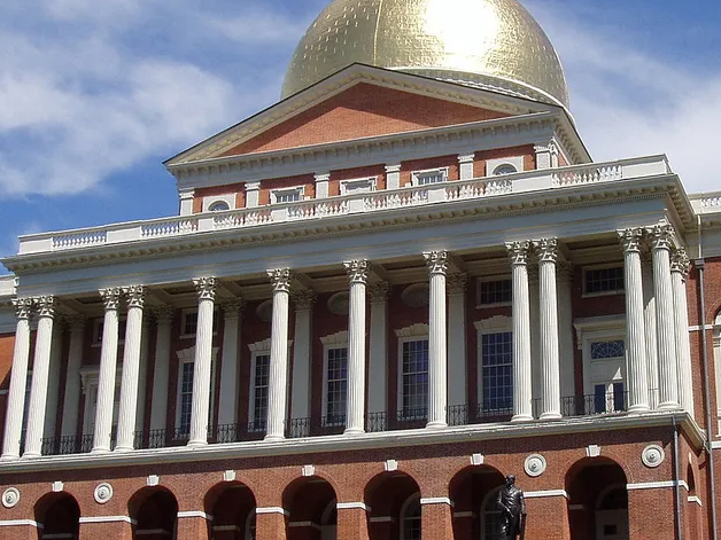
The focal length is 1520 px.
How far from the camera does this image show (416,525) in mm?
48059

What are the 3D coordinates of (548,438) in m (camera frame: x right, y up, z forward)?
(5.39, -4.85, 43.29)

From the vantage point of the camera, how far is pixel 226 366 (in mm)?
50787

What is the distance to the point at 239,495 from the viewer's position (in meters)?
49.5

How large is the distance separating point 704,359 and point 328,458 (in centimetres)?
1196

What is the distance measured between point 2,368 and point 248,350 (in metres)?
10.9

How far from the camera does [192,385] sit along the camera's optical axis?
51.1 metres

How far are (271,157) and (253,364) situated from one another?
761cm

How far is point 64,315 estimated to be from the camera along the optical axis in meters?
53.1

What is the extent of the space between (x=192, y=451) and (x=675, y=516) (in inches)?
600

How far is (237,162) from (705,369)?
18343 millimetres

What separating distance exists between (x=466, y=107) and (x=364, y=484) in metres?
14.4

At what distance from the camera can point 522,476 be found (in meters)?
43.3

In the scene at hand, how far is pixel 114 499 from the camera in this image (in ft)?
158

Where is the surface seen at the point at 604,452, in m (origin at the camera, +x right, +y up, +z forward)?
(6.92, -5.18, 42.72)

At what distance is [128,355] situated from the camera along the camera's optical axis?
49584 mm

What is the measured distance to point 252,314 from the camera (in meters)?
51.8

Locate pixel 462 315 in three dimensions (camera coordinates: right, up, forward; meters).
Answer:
(3.23, -1.46, 48.11)
